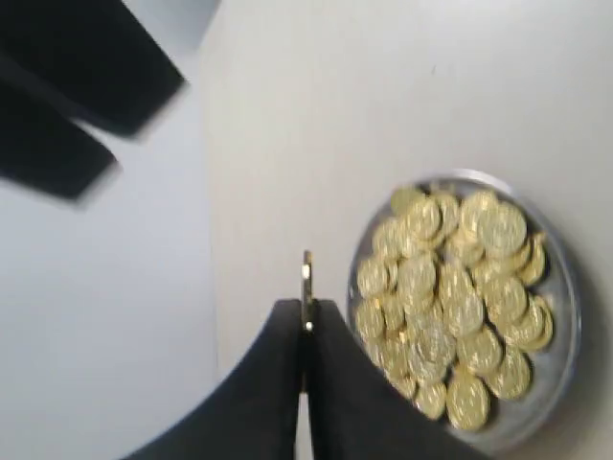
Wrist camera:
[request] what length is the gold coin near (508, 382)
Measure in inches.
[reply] 1.2 in.
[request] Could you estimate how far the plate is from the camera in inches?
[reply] 11.2 in.
